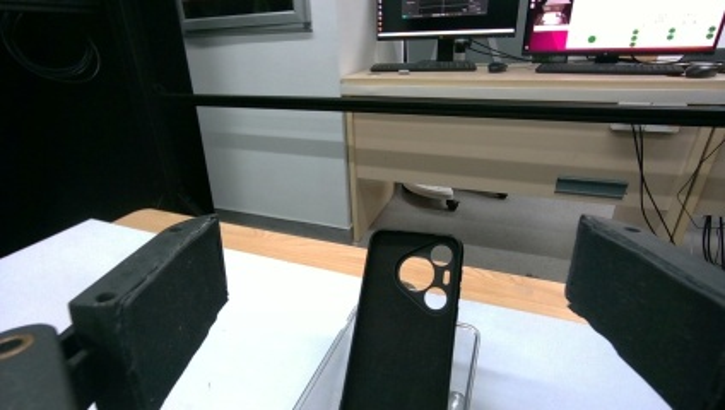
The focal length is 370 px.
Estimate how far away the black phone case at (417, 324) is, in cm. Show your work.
Actual size ≈ 7.6 cm
Edges: (356, 318), (453, 328)
Size in pixels = √((453 - 356)² + (328 - 318)²) = 98 px
Depth = focal length × actual size / size in pixels = 370 × 7.6 / 98 = 28.7 cm
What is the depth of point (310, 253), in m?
0.555
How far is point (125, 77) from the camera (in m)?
1.416
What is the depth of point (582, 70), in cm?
130.1
